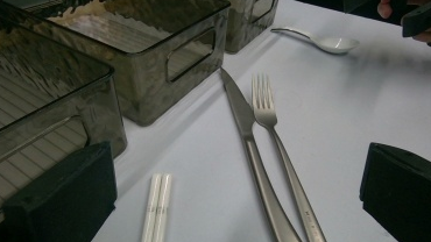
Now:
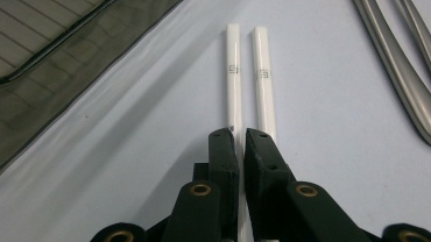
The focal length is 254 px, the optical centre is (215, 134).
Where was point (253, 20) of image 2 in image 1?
[167, 166]
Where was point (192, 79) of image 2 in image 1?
[113, 214]
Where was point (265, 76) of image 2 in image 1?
[162, 212]
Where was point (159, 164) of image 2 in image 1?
out of view
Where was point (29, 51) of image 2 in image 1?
[1, 197]
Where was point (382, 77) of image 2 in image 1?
[257, 206]
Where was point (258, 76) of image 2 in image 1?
[160, 210]
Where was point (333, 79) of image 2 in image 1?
[218, 210]
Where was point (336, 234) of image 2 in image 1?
on the gripper
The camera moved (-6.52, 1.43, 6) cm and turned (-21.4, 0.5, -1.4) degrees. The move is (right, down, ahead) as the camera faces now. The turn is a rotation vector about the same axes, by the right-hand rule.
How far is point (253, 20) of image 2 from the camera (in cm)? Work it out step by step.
In image 1: (167, 166)
Lens distortion: small
With the camera's turn undone = (167, 166) rotated by (21.4, -0.5, 1.4) degrees = (164, 68)
Disparity in x = 164 − 253 = -89 px
Pixels from centre = 164 − 215 = -51 px
Depth = (focal length × move right − pixels from centre × move ahead) / disparity = (254 × (-6.52) − (-51) × 6) / (-89) = (-1656.08 − (-306)) / (-89) = -1350.08 / (-89) = 15.2 cm
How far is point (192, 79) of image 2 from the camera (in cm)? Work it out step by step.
In image 1: (113, 214)
Lens distortion: small
With the camera's turn undone = (113, 214) rotated by (21.4, -0.5, 1.4) degrees = (114, 114)
Disparity in x = 114 − 192 = -78 px
Pixels from centre = 114 − 215 = -101 px
Depth = (focal length × move right − pixels from centre × move ahead) / disparity = (254 × (-6.52) − (-101) × 6) / (-78) = (-1656.08 − (-606)) / (-78) = -1050.08 / (-78) = 13.5 cm
